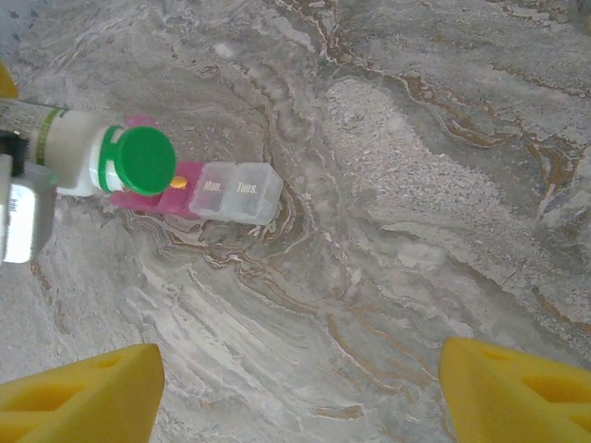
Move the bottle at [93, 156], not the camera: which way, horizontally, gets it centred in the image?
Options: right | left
right
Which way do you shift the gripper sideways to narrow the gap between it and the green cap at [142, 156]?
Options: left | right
left
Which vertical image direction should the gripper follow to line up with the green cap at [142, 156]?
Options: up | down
up
